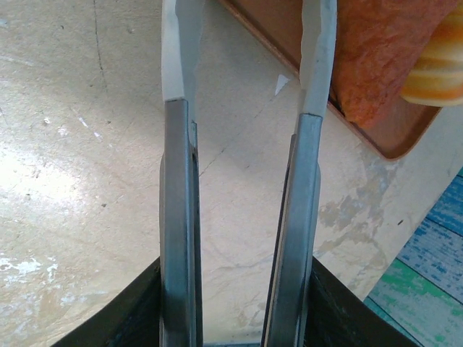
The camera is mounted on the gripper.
Query: In the image, to move the brown tray seen at (272,21) to the glossy orange-yellow plastic loaf seen at (435,79), is the direction down or up?
Result: Down
Query: Taking the glossy orange-yellow plastic loaf seen at (435,79) as the fixed target, in which direction, right or left, must the brown tray seen at (272,21) travel within the frame?
Result: Right
Query: Does moving the gripper forward 25 cm result in the fingertips passing the glossy orange-yellow plastic loaf seen at (435,79)? Yes or no?
Result: Yes
